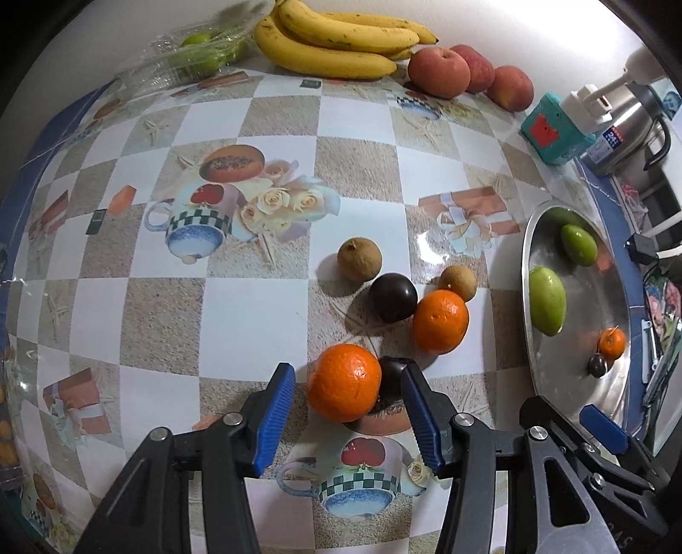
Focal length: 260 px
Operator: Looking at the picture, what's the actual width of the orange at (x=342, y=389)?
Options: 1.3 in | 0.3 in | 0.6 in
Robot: 1.3 in
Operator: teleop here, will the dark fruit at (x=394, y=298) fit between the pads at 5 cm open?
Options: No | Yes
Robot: Yes
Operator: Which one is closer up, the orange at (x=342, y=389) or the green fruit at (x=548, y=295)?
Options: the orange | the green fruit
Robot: the orange
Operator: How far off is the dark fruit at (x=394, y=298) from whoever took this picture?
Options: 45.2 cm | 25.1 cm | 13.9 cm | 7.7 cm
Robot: 13.9 cm
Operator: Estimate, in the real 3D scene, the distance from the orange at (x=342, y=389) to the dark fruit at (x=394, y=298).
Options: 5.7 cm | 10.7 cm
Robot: 5.7 cm
